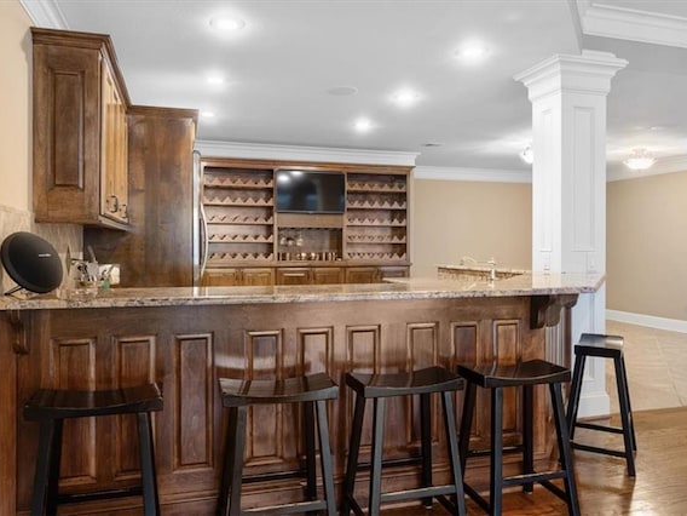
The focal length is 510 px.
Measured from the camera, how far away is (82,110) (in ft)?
7.92

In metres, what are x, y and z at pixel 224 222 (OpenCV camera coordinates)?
(-1.52, -0.46, 6.51)

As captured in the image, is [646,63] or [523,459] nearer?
[523,459]

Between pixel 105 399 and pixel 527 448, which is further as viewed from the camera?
pixel 527 448

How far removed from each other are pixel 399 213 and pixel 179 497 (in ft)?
18.6

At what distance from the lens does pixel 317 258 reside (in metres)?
6.82

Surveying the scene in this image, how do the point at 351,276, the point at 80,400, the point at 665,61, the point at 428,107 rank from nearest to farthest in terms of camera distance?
the point at 80,400
the point at 665,61
the point at 428,107
the point at 351,276

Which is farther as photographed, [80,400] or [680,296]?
[680,296]

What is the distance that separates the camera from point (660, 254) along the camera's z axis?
25.9 feet

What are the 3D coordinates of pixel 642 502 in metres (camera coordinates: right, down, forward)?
(1.38, 1.13, 2.41)

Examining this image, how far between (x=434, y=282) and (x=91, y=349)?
1.94 metres

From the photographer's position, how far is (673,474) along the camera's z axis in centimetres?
271

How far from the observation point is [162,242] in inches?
142

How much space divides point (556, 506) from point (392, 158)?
536 centimetres

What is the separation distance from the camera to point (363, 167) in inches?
273

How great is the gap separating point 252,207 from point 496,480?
17.1 ft

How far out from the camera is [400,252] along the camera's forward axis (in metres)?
7.33

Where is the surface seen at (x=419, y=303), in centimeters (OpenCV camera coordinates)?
(35, 21, 239)

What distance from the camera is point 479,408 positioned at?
2514 mm

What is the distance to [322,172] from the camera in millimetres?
6764

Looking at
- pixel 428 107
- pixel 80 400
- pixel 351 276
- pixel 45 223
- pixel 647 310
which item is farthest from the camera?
pixel 647 310

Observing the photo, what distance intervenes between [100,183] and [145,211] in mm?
1124

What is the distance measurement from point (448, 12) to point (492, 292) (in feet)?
5.09
